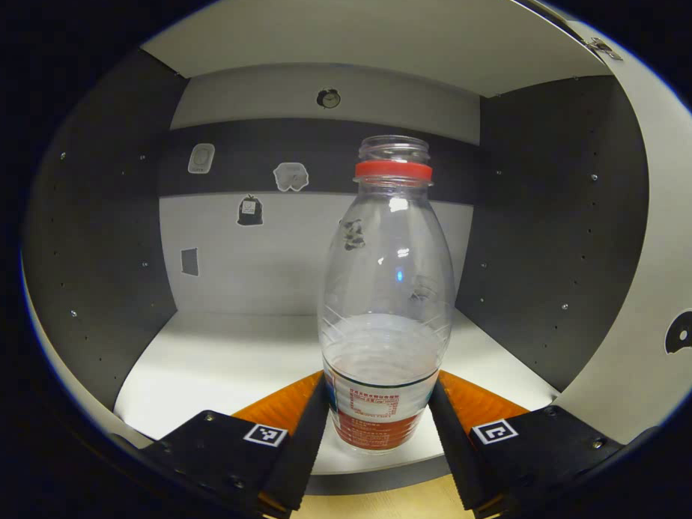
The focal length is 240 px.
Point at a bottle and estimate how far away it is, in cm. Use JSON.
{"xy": [386, 306], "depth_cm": 7.7}
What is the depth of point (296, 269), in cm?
33.1
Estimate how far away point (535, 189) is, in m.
0.246
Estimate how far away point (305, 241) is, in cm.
32.1
